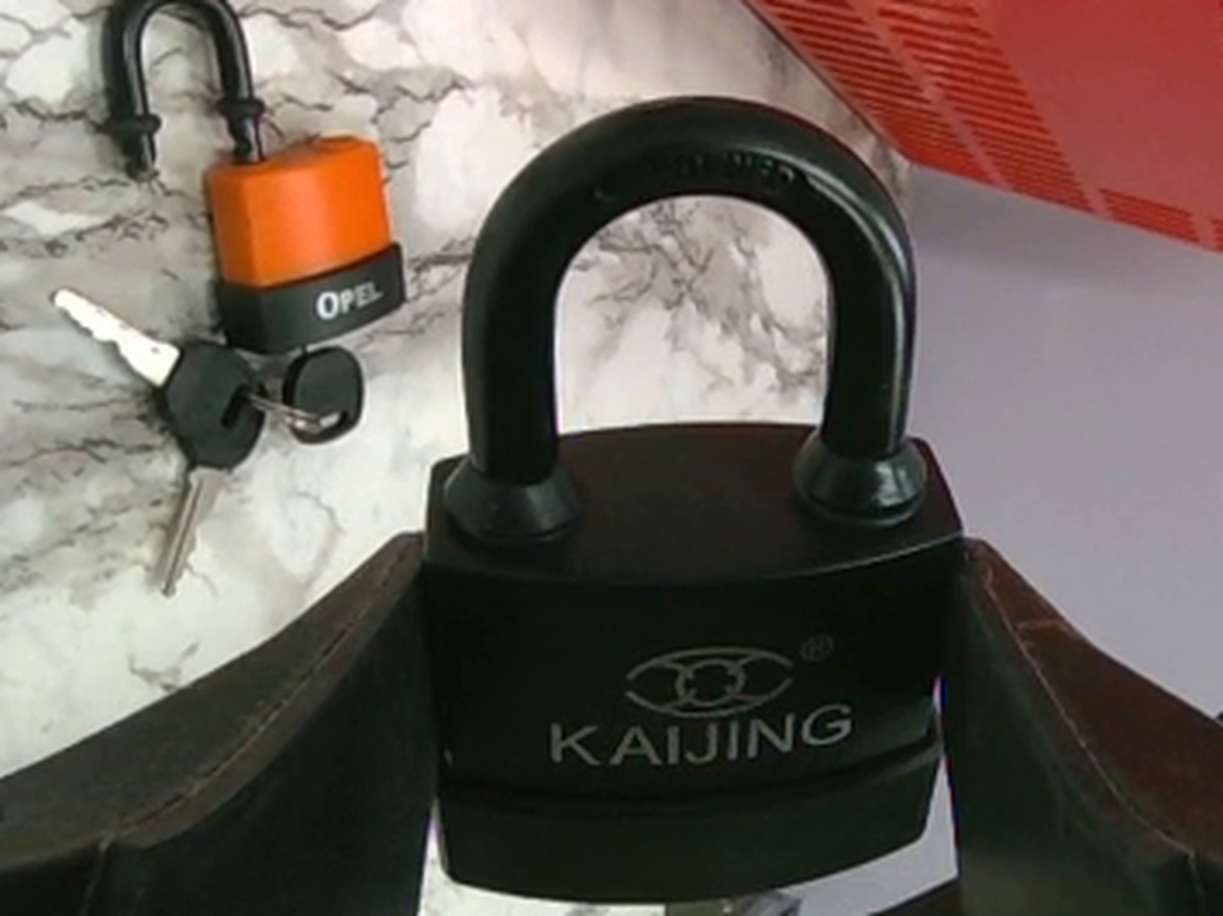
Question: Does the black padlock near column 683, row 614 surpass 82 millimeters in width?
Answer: No.

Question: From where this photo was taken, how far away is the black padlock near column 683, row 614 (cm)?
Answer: 12.6 centimeters.

